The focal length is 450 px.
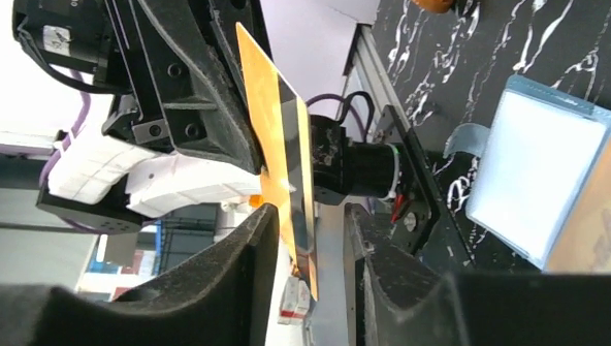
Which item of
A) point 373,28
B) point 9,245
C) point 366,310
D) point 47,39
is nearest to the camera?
point 366,310

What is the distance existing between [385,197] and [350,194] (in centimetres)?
4.2

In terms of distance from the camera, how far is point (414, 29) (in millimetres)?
513

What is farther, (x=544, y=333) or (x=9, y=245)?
(x=9, y=245)

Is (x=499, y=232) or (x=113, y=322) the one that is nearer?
(x=113, y=322)

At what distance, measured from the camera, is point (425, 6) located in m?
0.415

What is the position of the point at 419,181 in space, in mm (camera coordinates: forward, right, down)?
(452, 117, 8)

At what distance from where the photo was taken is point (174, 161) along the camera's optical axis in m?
0.514

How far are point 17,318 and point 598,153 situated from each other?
26.2 centimetres

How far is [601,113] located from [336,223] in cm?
54.8

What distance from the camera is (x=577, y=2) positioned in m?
0.264

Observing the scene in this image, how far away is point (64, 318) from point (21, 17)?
28.3 centimetres

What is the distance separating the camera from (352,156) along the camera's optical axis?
18.84 inches

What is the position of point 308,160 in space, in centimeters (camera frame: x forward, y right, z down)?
(12.6, 0.1, -0.4)

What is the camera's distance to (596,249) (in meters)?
0.220

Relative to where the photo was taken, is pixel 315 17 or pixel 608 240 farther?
pixel 315 17

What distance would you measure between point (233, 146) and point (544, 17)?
0.797 ft

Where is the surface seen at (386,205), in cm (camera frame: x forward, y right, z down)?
(53.6, 9.8, 3.8)

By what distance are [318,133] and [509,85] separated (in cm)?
21.4

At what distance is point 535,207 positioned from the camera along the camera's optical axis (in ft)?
0.852

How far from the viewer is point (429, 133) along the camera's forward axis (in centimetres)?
44.7

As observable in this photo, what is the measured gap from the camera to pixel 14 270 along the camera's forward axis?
303.4 centimetres

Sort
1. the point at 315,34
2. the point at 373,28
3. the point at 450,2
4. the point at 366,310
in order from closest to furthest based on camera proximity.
the point at 366,310 → the point at 450,2 → the point at 373,28 → the point at 315,34
